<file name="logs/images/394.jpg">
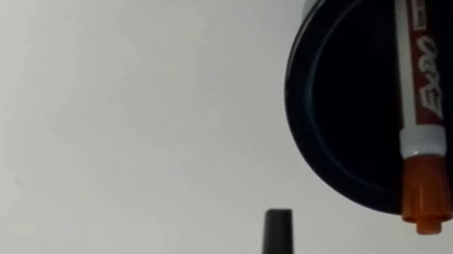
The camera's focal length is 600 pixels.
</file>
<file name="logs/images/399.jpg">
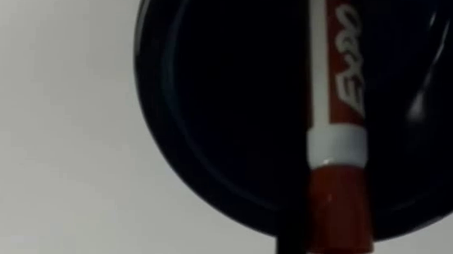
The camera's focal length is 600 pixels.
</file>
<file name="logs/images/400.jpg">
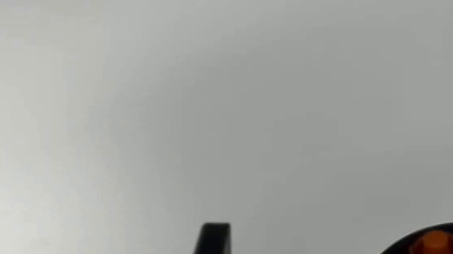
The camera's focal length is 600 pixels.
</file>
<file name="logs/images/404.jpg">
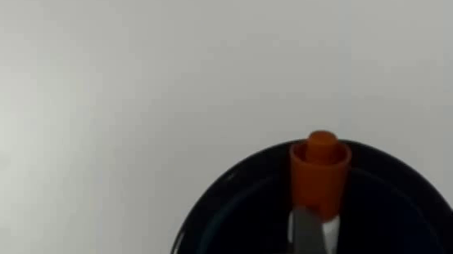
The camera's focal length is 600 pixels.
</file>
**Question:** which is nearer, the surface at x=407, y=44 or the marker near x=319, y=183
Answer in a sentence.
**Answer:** I'd say the marker near x=319, y=183.

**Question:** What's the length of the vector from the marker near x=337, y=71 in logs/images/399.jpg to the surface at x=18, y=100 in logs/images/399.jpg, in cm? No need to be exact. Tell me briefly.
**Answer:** Roughly 15 centimeters in a straight line.

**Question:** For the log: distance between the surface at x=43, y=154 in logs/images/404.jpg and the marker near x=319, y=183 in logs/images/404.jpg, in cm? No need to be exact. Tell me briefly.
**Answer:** Just about 15 centimeters.

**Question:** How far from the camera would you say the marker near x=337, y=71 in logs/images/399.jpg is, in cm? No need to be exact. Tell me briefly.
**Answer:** Depth: 17 centimeters.

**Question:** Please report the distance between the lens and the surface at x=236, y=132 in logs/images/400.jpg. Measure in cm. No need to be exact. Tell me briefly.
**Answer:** Estimated at 33 centimeters.

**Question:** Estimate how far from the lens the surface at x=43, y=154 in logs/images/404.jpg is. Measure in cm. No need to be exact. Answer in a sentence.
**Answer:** It's about 28 centimeters away.

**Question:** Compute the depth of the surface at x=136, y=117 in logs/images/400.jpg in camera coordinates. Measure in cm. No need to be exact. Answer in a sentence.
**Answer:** It's 34 centimeters away.

